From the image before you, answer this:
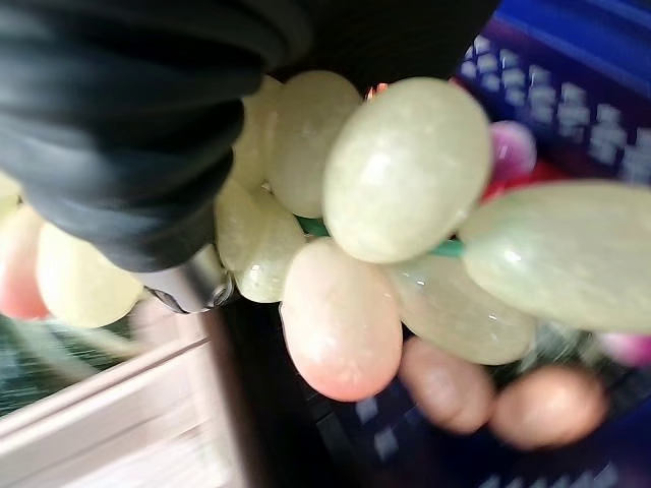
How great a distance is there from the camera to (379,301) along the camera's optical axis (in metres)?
0.084

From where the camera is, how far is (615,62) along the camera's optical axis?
18.9cm

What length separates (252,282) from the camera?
0.090 metres

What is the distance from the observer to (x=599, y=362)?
1.001ft

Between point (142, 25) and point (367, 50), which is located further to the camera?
point (367, 50)

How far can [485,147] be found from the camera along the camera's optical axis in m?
0.069

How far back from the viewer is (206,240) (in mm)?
77

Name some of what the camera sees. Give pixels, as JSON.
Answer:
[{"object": "grapes", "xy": [405, 182]}]

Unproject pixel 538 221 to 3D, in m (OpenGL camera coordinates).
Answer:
(0.053, 0.009, -0.074)

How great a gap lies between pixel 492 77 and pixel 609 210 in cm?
28.4

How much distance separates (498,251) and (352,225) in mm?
37

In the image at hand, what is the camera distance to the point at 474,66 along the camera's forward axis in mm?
294

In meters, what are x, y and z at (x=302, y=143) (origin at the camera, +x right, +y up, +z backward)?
(-0.002, 0.029, -0.080)

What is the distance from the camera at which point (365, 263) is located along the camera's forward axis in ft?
0.278

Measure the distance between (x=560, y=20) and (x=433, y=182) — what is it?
24.3 centimetres

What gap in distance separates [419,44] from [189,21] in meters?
0.054

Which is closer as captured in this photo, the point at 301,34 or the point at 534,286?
the point at 301,34

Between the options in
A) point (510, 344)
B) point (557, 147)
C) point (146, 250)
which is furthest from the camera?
point (557, 147)
